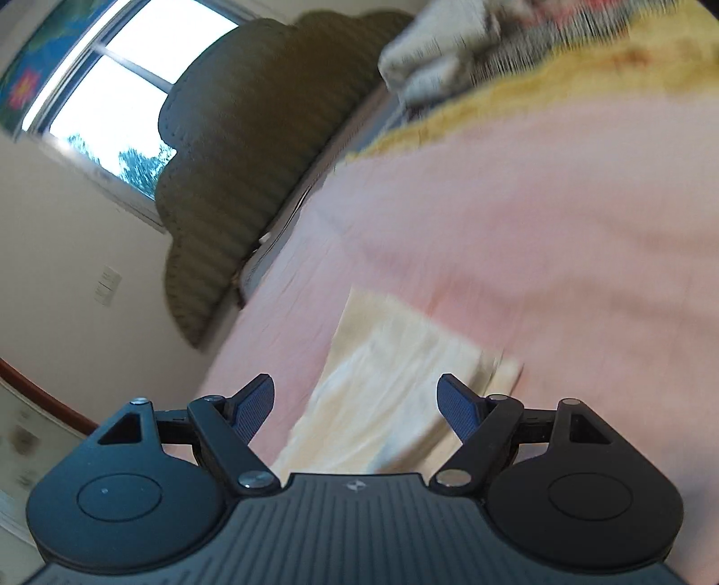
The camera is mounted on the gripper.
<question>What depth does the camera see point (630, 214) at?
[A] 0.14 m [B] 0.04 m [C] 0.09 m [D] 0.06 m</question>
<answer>[A] 0.14 m</answer>
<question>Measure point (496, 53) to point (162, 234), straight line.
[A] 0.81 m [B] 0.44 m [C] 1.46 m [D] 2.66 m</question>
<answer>[C] 1.46 m</answer>
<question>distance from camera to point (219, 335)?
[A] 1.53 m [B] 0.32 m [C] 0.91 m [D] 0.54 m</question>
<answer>[A] 1.53 m</answer>
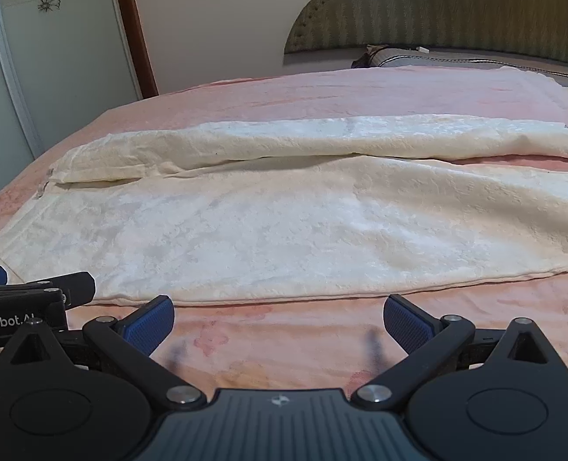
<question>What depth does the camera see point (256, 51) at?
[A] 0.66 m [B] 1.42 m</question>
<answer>[B] 1.42 m</answer>
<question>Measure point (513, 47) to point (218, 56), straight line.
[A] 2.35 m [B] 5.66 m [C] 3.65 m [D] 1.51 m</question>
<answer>[D] 1.51 m</answer>
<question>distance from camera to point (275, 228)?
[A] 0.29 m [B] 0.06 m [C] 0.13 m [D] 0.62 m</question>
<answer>[A] 0.29 m</answer>
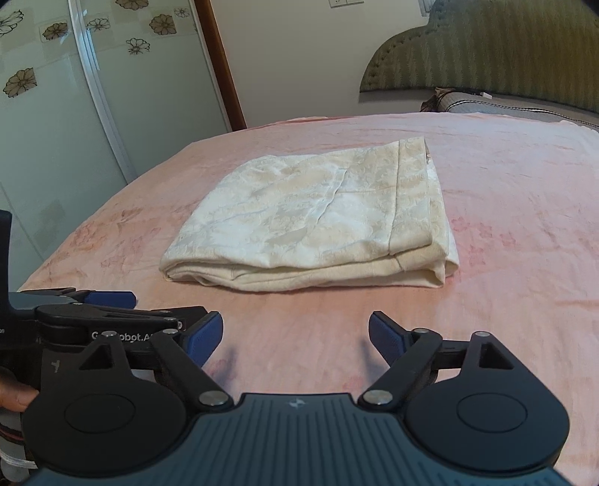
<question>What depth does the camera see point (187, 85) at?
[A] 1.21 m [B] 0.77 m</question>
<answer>[A] 1.21 m</answer>
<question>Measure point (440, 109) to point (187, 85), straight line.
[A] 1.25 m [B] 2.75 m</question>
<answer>[A] 1.25 m</answer>
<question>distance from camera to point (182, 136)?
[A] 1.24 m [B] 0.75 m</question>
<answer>[A] 1.24 m</answer>
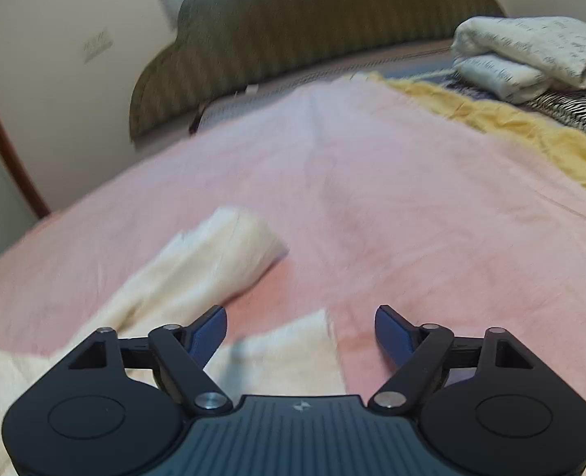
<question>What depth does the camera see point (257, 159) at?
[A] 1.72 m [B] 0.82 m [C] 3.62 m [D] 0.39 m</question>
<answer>[D] 0.39 m</answer>
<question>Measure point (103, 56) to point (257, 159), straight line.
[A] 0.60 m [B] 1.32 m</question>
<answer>[B] 1.32 m</answer>
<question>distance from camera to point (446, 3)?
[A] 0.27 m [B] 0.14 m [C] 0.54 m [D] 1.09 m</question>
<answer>[D] 1.09 m</answer>
